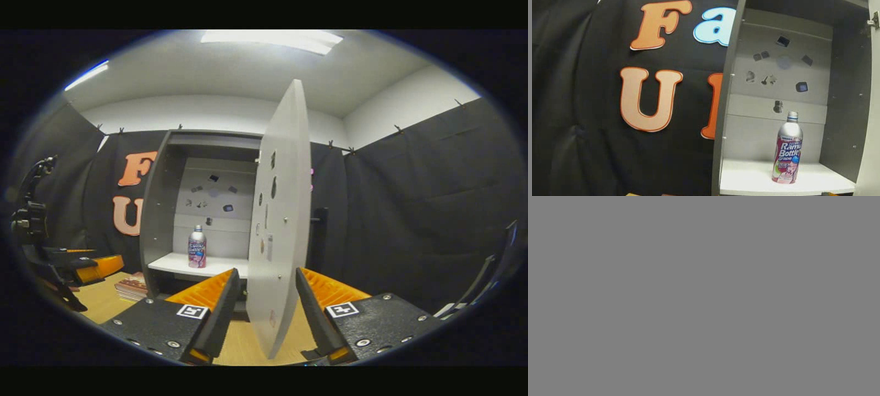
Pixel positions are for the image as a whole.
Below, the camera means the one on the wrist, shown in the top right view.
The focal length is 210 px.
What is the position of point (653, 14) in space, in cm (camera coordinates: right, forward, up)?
(-31.1, 97.6, 48.6)

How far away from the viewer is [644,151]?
37.41 inches

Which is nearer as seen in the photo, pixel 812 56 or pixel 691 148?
pixel 812 56

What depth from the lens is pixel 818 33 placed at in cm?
65.9

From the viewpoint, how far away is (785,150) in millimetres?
434

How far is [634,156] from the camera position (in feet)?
3.14

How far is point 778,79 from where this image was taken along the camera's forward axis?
679mm

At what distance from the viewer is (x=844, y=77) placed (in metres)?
0.53

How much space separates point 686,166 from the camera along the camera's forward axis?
927 mm

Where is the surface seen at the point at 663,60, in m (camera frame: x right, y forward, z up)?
(-0.213, 0.955, 0.197)

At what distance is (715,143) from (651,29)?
2.677 feet

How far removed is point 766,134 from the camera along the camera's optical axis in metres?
0.68

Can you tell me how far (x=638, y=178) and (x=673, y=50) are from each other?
28.90 inches

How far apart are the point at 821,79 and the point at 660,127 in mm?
738

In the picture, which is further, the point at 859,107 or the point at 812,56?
the point at 812,56

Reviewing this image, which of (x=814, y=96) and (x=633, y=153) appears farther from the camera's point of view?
(x=633, y=153)

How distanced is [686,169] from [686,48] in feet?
2.10
